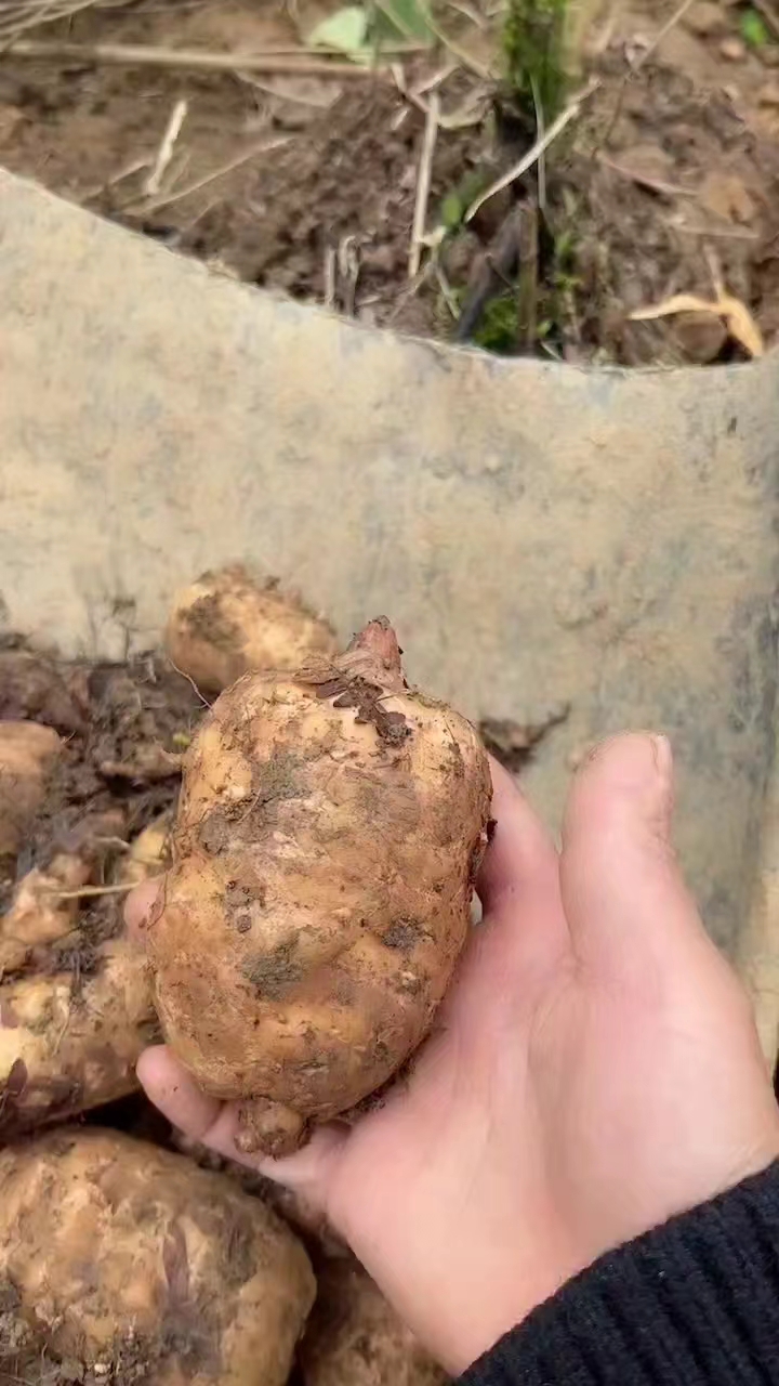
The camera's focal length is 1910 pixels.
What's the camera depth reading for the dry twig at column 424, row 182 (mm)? 787
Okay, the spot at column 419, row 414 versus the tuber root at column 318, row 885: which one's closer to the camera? tuber root at column 318, row 885
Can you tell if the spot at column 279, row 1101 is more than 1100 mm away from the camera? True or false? False.
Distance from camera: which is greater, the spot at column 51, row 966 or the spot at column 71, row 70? spot at column 71, row 70
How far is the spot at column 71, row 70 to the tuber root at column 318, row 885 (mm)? 567
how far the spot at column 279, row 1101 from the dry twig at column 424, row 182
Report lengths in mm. 458
